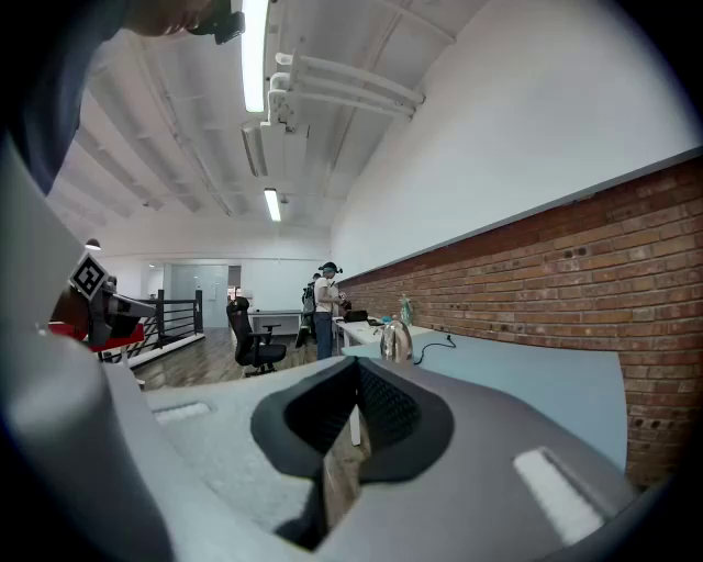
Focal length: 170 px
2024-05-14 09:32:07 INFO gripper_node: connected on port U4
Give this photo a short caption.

Gripper view of a brick-walled office workspace

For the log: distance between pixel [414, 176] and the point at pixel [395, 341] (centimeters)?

Around 132 cm.

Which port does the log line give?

The log line gives port U4.

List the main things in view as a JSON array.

["gripper jaws", "brick wall", "office chair", "desks", "people", "ceiling lights", "black railing", "shiny metallic object", "black cable"]

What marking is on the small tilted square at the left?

It has a black-and-white square marker pattern, like a fiducial tag.

